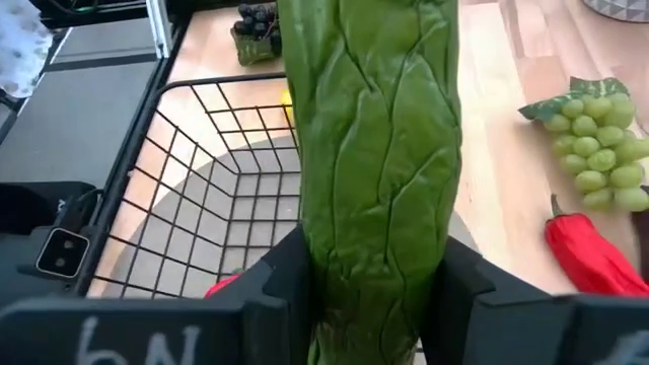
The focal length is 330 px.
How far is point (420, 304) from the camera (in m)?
0.080
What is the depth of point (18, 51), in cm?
216.9
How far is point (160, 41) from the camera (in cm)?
50.8
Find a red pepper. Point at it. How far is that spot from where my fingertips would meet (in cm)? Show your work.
Where the fingertips would meet: pixel (355, 237), depth ≈ 10.9 cm
Red pepper: pixel (598, 269), depth ≈ 25.0 cm
Ahead = object depth − fingertip depth = 25.0 − 10.9 = 14.1 cm
Right of the fingertips ≈ 20.2 cm
Down from the fingertips ≈ 4.9 cm
Distance = √(ahead² + right² + down²) = √(14.1² + 20.2² + 4.9²) = 25.1 cm
